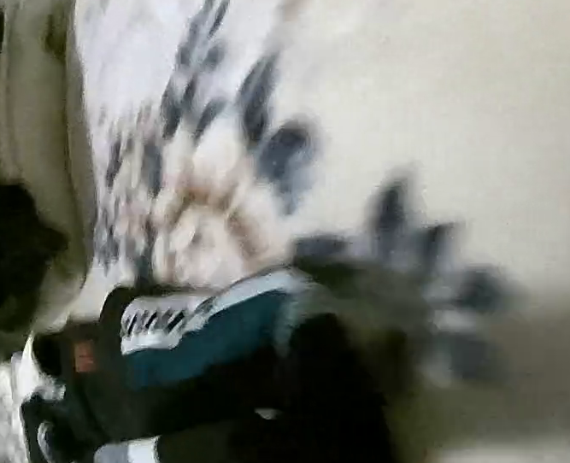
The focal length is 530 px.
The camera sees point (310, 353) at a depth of 5.1 inches.
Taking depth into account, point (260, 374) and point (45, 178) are 10.0 inches apart.
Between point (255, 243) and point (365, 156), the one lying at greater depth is point (255, 243).
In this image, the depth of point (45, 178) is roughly 12.9 inches.
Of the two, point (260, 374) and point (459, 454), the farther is point (260, 374).
